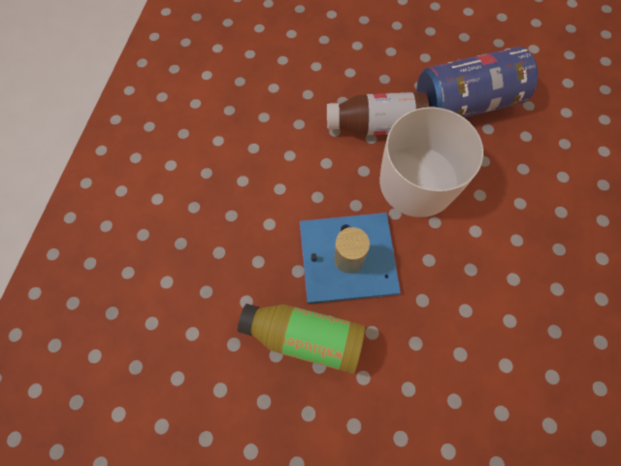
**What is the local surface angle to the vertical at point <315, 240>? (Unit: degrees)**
90 degrees.

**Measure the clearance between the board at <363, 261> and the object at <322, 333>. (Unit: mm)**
14 millimetres.

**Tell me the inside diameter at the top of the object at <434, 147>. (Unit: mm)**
95 millimetres.

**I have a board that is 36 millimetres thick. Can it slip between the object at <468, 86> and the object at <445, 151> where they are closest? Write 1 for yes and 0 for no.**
0

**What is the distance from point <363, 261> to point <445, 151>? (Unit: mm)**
174 millimetres.

